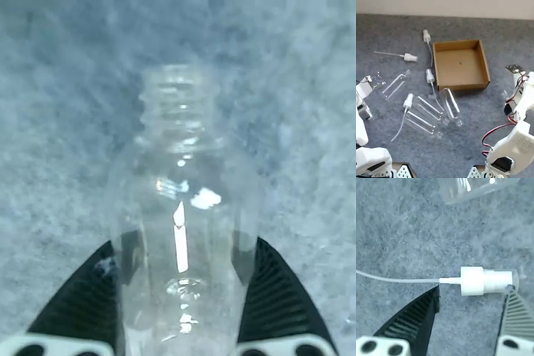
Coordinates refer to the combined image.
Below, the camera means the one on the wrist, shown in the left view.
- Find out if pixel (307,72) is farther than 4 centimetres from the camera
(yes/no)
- yes
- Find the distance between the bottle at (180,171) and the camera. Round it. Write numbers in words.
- ten centimetres
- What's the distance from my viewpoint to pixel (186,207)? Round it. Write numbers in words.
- eleven centimetres
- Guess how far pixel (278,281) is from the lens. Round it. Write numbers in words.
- nine centimetres
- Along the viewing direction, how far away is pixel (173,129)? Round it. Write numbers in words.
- ten centimetres
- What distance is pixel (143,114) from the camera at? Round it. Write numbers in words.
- ten centimetres
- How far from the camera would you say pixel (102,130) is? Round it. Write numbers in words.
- eleven centimetres
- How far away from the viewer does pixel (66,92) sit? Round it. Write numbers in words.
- ten centimetres
